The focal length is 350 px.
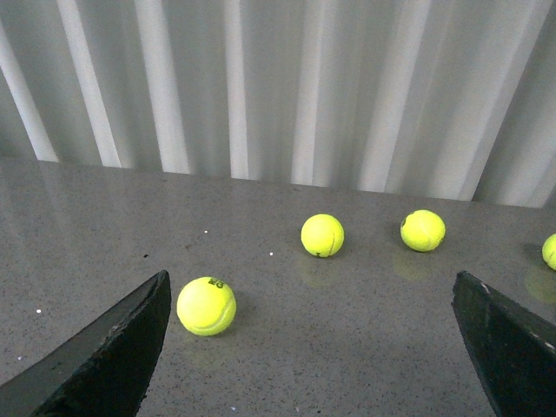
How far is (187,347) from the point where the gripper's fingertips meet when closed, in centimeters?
33.5

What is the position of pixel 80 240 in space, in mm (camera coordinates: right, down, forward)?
(-312, 42, 546)

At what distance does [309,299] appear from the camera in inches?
18.33

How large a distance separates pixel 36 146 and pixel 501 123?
97.1 centimetres

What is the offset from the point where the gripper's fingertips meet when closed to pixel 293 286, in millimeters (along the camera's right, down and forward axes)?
(13, 80, 383)

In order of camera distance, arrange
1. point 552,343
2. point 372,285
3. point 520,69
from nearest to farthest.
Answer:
1. point 552,343
2. point 372,285
3. point 520,69

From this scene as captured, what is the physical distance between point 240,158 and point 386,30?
1.181 ft

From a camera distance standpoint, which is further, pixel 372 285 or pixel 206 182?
pixel 206 182

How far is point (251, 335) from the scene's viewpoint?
41.0 cm

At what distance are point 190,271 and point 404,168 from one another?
47.5cm

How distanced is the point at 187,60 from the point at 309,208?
0.360 m

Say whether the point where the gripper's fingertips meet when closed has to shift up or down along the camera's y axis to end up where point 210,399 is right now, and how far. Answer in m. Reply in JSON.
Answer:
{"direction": "down", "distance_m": 0.163}

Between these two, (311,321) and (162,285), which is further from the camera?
(311,321)

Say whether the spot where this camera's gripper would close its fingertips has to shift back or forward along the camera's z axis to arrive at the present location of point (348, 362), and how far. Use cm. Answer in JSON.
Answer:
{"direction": "forward", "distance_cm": 28.5}

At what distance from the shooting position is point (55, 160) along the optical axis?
78.9cm

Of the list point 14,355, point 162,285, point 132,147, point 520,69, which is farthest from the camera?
point 132,147

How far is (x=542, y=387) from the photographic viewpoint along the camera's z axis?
7.0 centimetres

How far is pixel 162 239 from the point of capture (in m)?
0.560

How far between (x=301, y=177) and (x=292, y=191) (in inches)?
1.70

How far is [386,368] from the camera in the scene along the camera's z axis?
1.256ft

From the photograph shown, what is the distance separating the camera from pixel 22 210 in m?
0.609

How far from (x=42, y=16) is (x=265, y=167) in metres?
0.494

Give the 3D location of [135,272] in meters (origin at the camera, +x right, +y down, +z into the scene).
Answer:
(-0.201, 0.083, 0.490)

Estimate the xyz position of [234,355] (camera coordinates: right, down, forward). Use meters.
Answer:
(-0.047, 0.158, 0.385)

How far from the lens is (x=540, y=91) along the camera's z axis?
61.6cm

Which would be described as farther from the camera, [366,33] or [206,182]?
[206,182]

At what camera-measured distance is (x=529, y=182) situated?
69.0 centimetres
